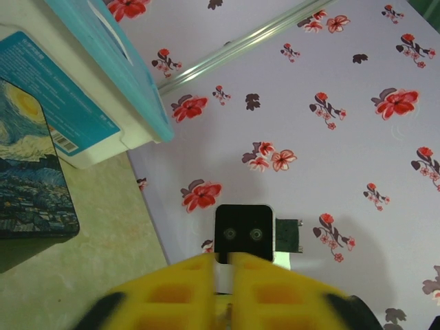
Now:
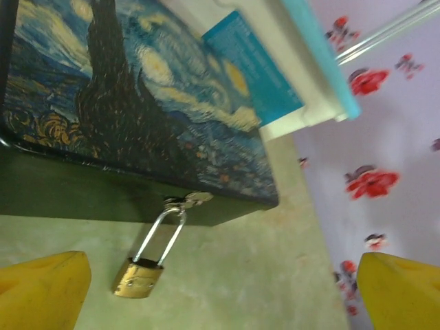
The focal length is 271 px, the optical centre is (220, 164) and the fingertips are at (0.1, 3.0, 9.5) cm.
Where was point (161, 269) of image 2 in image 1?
out of view
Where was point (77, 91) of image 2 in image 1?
out of view
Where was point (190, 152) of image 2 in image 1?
out of view
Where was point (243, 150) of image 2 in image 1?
[26, 183]
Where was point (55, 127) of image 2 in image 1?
out of view
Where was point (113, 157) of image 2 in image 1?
out of view
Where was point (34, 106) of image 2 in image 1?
out of view
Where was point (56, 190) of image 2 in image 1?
out of view
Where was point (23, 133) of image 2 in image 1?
out of view
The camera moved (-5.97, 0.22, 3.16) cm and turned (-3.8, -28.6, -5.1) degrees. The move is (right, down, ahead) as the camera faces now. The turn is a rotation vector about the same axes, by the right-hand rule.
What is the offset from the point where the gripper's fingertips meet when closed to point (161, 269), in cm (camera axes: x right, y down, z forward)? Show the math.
Same point in image 1: out of view, so can't triangulate
Estimated depth ≈ 20.2 cm
Right of the camera = (x − centre x) × depth ÷ focal length = (161 − 220) × 20.2 ÷ 271 = -4.4 cm
Down from the camera = (y − centre y) × depth ÷ focal length = (269 − 164) × 20.2 ÷ 271 = 7.8 cm
Offset = (right, down, depth) − fingertips = (-4.4, 7.8, 20.2) − (0.1, 3.0, 9.5) = (-4.5, 4.8, 10.7) cm
Would the fingertips close on that exact spot? no
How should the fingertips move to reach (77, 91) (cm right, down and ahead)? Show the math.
Same point in image 1: out of view, so can't triangulate
Estimated depth ≈ 13.0 cm
Right of the camera = (x − centre x) × depth ÷ focal length = (77 − 220) × 13.0 ÷ 271 = -6.9 cm
Down from the camera = (y − centre y) × depth ÷ focal length = (91 − 164) × 13.0 ÷ 271 = -3.5 cm
Offset = (right, down, depth) − fingertips = (-6.9, -3.5, 13.0) − (0.1, 3.0, 9.5) = (-7.0, -6.5, 3.5) cm
Would the fingertips close on that exact spot? no
